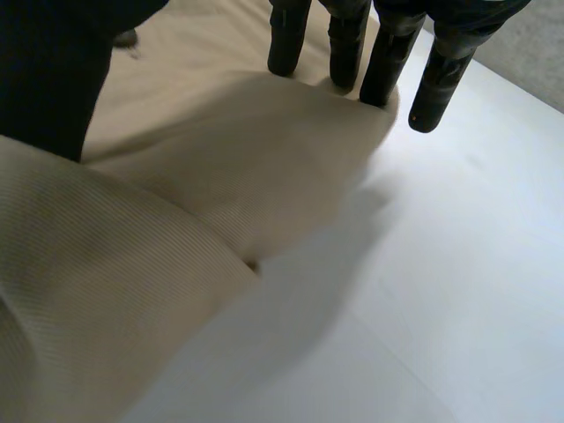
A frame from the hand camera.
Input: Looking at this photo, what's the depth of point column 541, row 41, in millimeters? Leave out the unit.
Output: 481
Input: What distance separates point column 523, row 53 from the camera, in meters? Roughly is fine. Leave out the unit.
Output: 0.50
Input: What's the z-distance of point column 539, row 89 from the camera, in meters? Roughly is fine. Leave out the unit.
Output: 0.50
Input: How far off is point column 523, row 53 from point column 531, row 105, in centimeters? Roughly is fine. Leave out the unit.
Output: 10
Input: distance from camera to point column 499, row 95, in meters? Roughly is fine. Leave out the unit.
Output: 0.45
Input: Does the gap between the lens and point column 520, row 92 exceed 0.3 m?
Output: Yes
